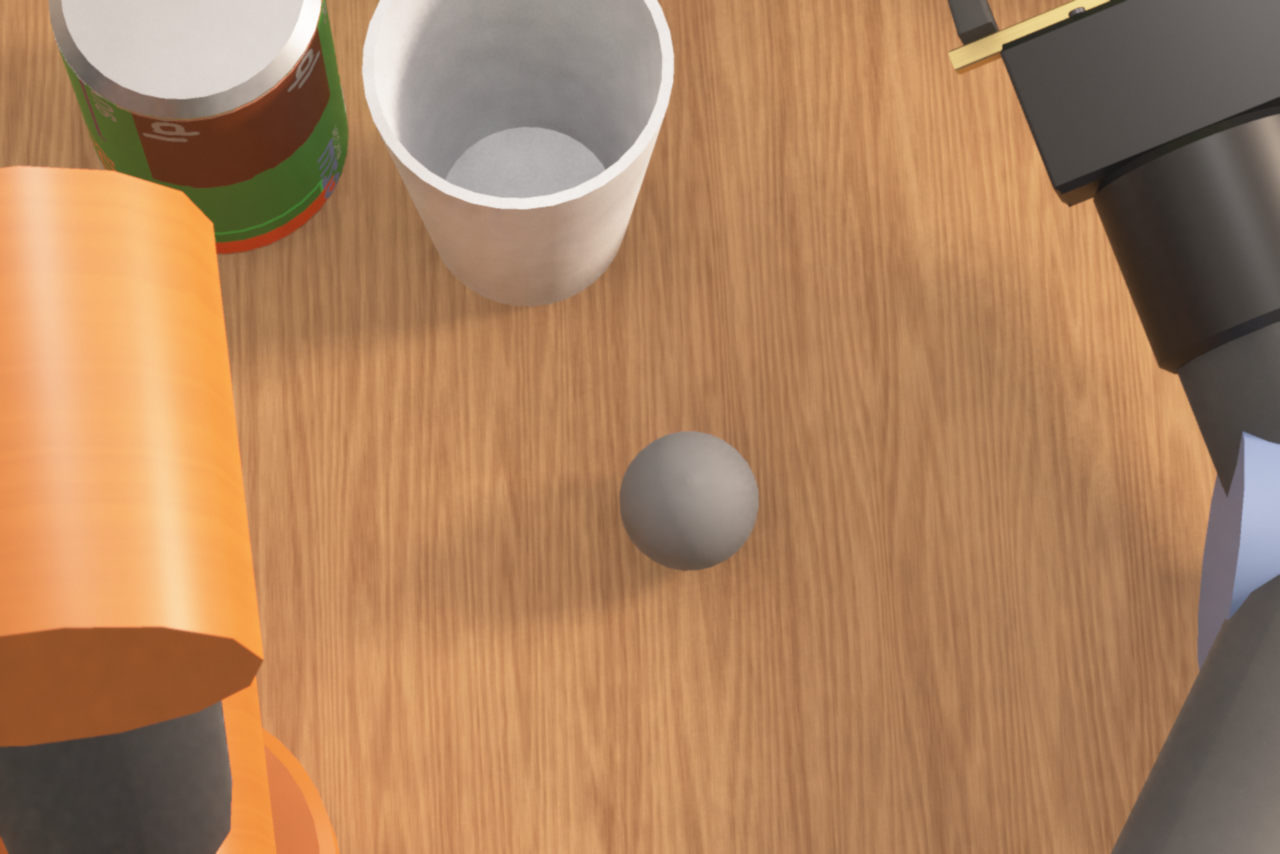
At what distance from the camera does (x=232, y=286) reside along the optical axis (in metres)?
1.06

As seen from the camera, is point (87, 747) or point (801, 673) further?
point (801, 673)

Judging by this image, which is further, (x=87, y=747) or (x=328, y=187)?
(x=328, y=187)

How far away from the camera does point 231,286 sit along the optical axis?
106.1cm

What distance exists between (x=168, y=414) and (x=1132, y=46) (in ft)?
1.47

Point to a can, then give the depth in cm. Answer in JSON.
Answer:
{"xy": [213, 104], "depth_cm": 96.2}

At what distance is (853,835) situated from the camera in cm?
101.1

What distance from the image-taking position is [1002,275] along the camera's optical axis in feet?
3.49

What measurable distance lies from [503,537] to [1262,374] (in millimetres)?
223

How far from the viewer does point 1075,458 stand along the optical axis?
1.05 meters

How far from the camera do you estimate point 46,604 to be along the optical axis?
58.9 cm

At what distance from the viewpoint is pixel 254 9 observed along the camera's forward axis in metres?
0.97

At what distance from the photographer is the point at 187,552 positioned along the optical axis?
0.61m

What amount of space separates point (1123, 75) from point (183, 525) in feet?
1.49

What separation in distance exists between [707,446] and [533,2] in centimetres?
13.4

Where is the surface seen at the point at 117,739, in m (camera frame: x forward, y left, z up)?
(0.716, 0.104, -0.062)

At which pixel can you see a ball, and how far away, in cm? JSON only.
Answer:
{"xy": [688, 501], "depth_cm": 100.0}

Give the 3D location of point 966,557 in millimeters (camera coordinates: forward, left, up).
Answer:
(1036, -94, -38)

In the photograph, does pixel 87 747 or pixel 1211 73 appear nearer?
pixel 87 747
